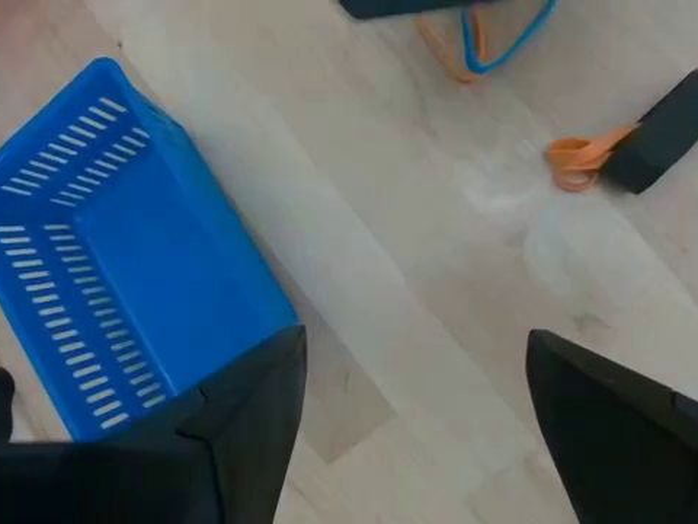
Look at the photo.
In the approach direction, what's the distance between the fingertips and the blue basket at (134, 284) in meters? Digits only. -> 0.148
How far apart sideways are the gripper tips and the blue basket, and in what direction in meters? -> left 0.148
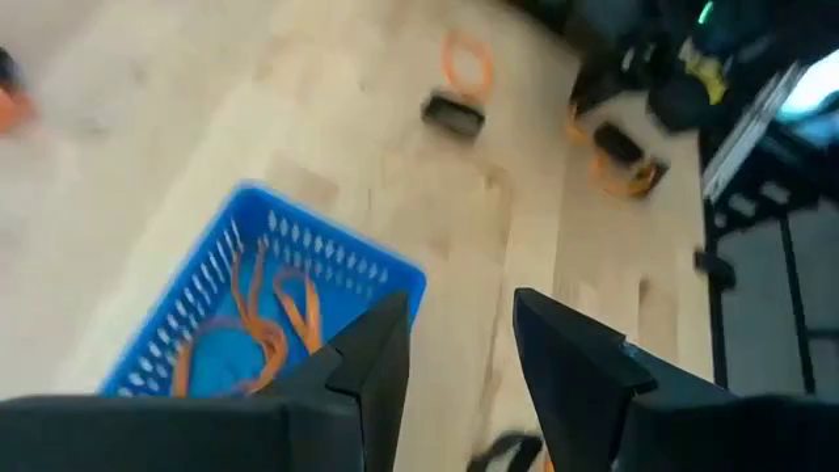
In the approach direction, what's the distance between the fingertips and the blue basket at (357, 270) in meters? Digits only. -> 0.138
How far apart sideways are the gripper tips and the blue basket, and in what direction in meters? -> left 0.050
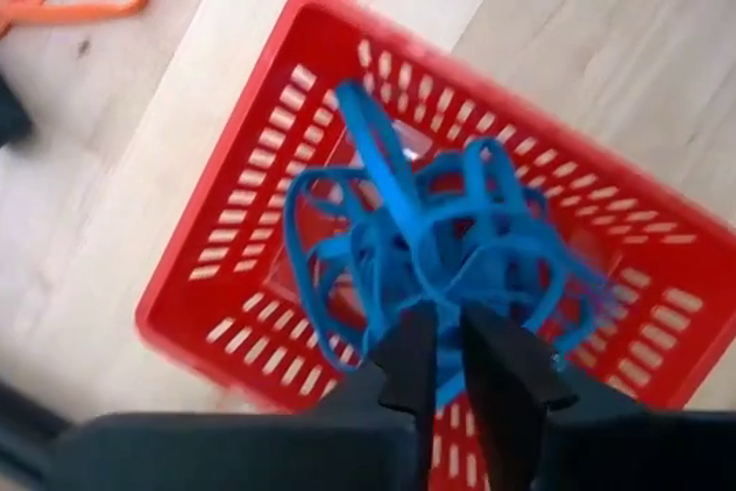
In the approach direction, what's the distance between the fingertips and the red basket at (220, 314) in meters? Digits only. -> 0.040
How far apart sideways are the gripper tips and the red basket, and in what direction in meters? -> left 0.075
